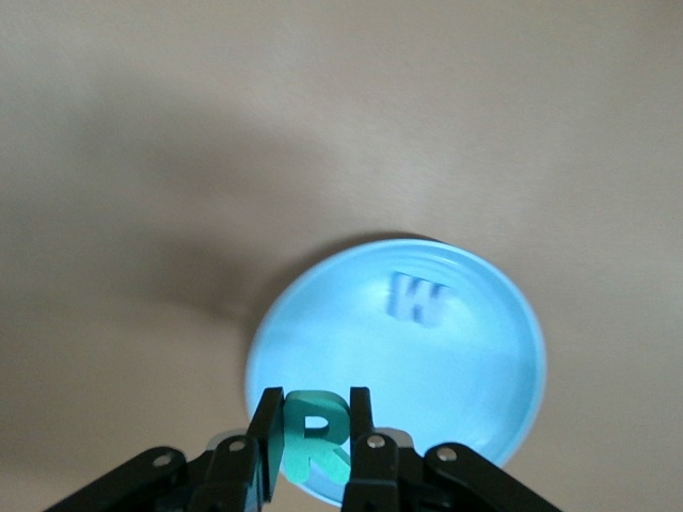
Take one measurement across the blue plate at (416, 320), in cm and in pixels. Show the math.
True span ~ 18.9 cm
Opposite edges: (269, 311), (544, 374)
Span in the image = sqrt((544 - 269)**2 + (374 - 311)**2) = 282 px
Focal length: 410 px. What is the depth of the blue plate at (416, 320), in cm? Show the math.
Depth = focal length * true span / span in the image = 410 * 18.9 / 282 = 27.5 cm
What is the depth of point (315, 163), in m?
0.259
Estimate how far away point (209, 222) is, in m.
0.260
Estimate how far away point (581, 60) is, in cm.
26.1
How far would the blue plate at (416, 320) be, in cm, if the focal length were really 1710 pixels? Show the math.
Depth = focal length * true span / span in the image = 1710 * 18.9 / 282 = 114.6 cm
